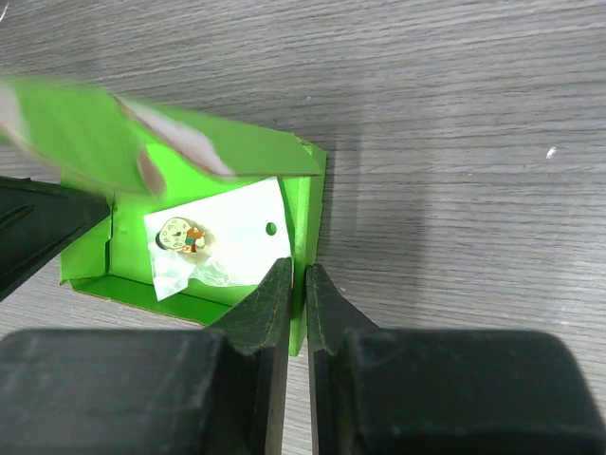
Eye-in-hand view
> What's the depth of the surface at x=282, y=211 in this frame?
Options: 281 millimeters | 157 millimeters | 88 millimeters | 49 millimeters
157 millimeters
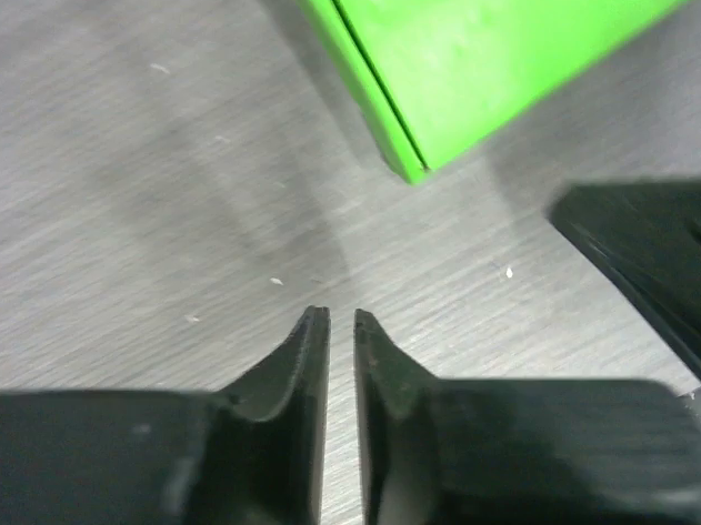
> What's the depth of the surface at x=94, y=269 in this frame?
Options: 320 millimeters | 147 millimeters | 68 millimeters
147 millimeters
